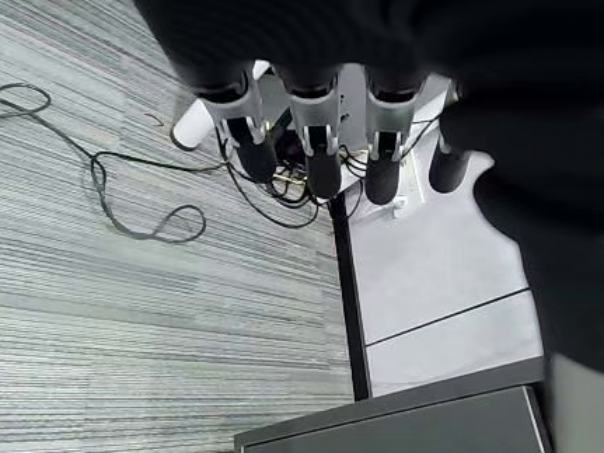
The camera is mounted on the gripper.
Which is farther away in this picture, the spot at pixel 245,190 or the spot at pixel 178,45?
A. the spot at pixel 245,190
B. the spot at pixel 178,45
A
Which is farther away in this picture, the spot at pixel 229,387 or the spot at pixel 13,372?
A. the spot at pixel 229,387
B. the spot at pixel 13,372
A
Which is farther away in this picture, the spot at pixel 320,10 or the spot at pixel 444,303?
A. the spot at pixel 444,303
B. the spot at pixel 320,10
A
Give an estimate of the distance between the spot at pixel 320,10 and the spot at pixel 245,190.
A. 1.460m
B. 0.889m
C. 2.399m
B
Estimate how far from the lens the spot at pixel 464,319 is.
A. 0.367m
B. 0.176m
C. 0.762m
C
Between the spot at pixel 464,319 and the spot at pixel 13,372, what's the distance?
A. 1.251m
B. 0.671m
B
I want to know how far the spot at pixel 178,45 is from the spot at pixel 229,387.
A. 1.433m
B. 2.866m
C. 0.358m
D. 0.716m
D
